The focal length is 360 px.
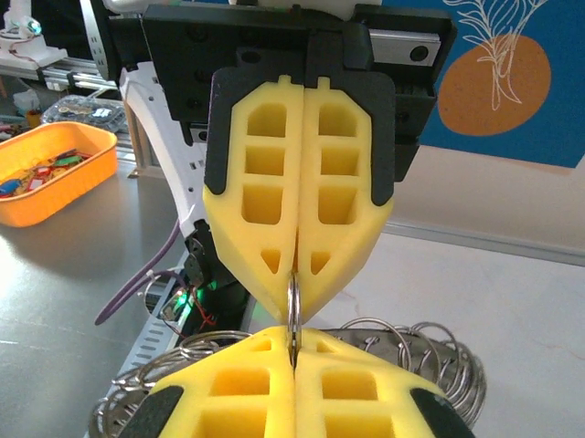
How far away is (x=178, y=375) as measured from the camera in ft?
0.22

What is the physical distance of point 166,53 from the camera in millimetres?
115

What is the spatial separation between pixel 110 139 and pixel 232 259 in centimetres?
68.0

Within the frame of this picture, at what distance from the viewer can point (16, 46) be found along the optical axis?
0.99 m

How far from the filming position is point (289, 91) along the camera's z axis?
9.9 centimetres

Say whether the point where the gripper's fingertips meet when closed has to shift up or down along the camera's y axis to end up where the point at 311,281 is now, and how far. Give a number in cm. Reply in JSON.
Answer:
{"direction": "up", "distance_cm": 1.8}

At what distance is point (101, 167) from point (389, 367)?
686 mm

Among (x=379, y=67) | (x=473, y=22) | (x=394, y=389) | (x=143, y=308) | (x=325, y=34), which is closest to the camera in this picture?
(x=394, y=389)

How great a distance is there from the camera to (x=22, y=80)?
3.478 ft

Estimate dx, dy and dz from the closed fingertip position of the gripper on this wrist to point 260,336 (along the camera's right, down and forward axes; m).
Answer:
(-0.009, -0.005, -0.008)

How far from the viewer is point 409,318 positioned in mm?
499

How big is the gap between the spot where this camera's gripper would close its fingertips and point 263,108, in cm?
6.5

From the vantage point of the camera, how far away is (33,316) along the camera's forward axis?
44.7cm

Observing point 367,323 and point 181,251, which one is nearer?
point 367,323

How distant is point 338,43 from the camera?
0.10 metres

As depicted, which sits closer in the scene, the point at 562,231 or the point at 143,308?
the point at 143,308

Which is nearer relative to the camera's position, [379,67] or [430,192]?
[379,67]

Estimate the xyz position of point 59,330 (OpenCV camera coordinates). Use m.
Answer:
(-0.282, 0.137, 0.435)

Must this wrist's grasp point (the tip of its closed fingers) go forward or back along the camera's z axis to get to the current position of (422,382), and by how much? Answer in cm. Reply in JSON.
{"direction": "back", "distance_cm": 2.8}

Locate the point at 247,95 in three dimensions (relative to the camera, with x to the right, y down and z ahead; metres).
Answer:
(-0.012, -0.034, 0.099)

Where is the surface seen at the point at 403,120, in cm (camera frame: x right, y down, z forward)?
(4.3, -3.8, 13.8)

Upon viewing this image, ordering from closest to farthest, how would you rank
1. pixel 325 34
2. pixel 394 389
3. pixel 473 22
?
pixel 394 389
pixel 325 34
pixel 473 22

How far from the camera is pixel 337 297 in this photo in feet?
1.69

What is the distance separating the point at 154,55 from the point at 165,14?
0.01 metres

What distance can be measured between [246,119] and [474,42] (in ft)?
1.84

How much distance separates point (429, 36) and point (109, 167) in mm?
665

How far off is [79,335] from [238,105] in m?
0.45
